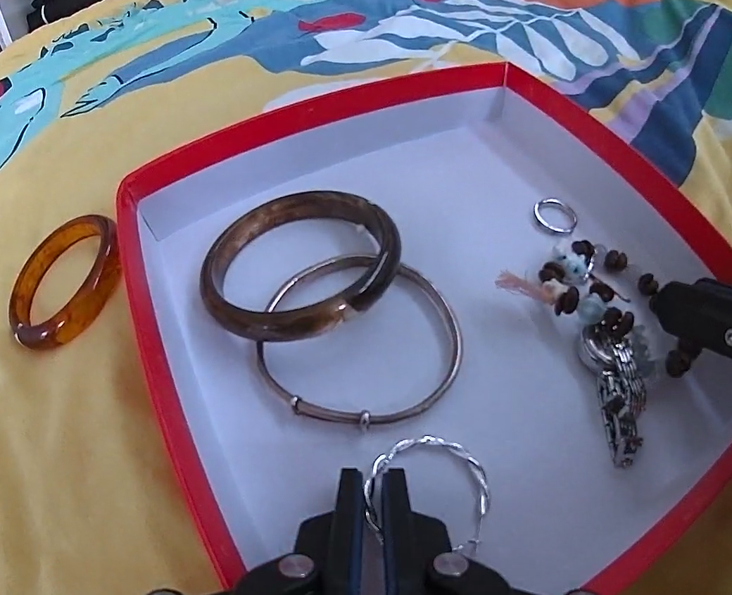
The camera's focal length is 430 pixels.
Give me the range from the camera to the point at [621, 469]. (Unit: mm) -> 119
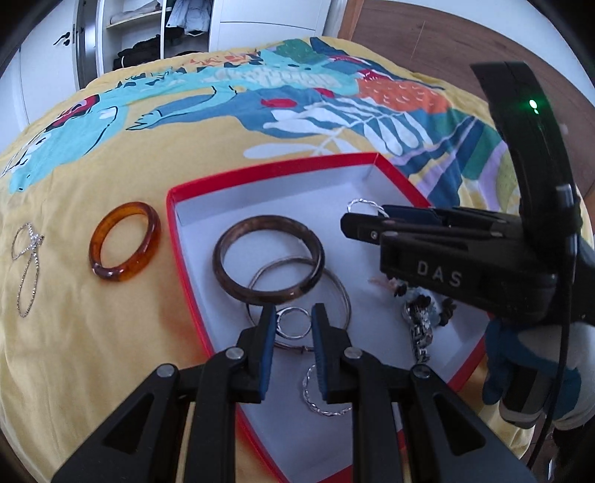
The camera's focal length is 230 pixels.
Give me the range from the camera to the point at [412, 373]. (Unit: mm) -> 64
